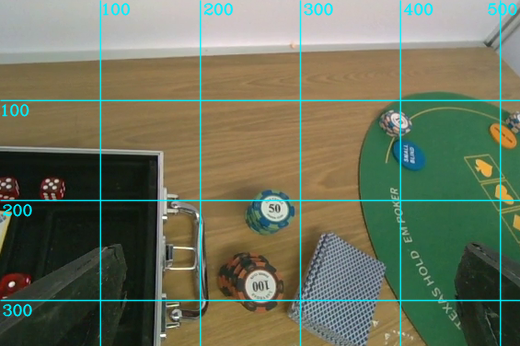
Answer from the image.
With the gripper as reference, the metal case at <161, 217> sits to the left.
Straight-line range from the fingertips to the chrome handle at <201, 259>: 25 cm.
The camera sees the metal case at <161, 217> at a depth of 31 cm.
